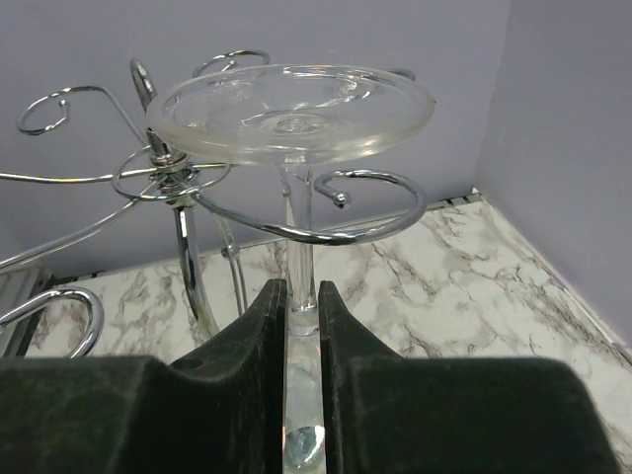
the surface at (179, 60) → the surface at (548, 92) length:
18.0 inches
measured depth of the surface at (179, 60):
18.3 inches
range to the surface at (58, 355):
19.3 inches
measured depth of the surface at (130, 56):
17.7 inches
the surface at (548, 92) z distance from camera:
18.9 inches
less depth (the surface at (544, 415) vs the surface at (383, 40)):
the surface at (544, 415)
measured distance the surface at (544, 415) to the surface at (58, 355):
23.5 inches
